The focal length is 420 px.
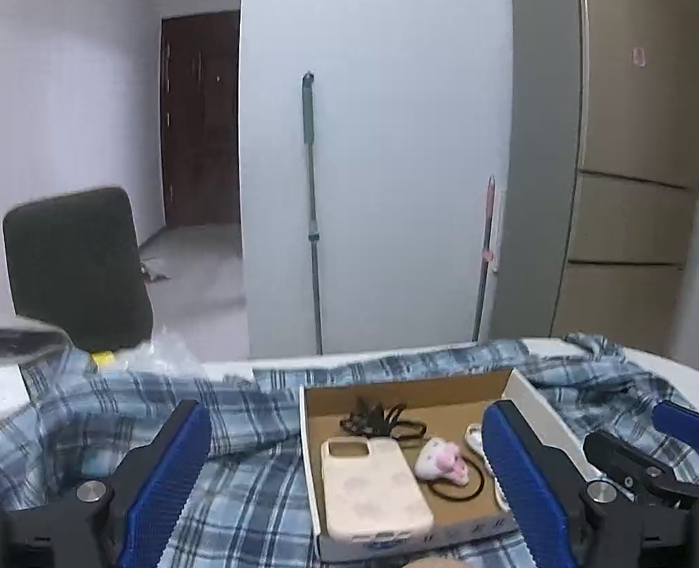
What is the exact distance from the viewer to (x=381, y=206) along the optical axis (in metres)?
1.45

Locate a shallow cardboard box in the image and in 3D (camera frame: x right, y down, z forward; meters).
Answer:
(403, 394), at (0.057, 0.116, 0.434)

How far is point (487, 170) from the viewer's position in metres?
1.43

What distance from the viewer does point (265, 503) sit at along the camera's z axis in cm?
31.9

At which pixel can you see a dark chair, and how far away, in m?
(80, 267), 0.886 m

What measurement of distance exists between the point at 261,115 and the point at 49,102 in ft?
5.18

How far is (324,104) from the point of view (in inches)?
51.84

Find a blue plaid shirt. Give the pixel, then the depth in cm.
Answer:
(238,556), 26.3 cm

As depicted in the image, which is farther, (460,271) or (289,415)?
(460,271)

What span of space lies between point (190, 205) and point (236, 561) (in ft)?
13.55

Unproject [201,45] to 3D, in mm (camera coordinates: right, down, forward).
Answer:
(-1416, -2289, 3409)

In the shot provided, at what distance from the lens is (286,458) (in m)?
0.37

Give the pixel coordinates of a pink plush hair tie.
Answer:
(440,463)

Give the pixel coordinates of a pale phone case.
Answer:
(372, 487)

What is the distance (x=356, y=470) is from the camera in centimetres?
32.2

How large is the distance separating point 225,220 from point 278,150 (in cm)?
287.4

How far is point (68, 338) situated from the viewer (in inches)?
18.01

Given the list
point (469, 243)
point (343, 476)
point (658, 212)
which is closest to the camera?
point (343, 476)

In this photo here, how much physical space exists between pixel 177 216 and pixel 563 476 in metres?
4.38

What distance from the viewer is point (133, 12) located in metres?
2.69

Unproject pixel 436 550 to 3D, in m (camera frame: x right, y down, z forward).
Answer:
(0.067, 0.205, 0.274)

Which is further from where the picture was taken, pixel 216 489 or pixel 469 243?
pixel 469 243
